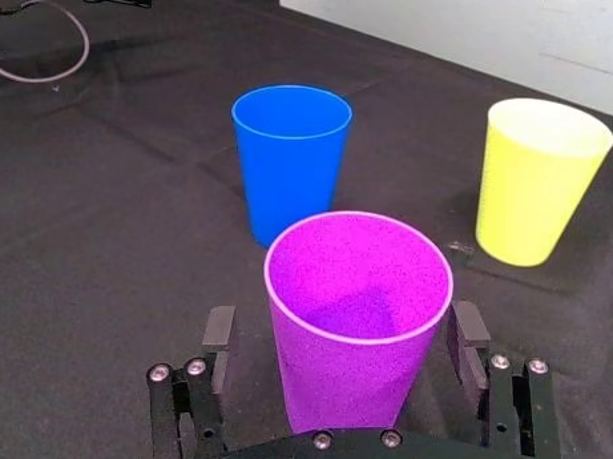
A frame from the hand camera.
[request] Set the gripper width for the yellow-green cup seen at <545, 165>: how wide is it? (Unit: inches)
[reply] about 2.1 inches
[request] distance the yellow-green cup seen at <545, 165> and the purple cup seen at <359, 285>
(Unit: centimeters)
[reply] about 11.5 centimeters
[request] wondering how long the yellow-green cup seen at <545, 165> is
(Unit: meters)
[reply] about 0.094 meters
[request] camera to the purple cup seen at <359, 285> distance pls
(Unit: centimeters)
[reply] about 22.0 centimeters
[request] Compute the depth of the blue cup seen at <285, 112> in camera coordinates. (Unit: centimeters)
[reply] about 31.6 centimeters
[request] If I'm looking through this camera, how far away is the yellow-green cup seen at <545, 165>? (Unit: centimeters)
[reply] about 25.9 centimeters
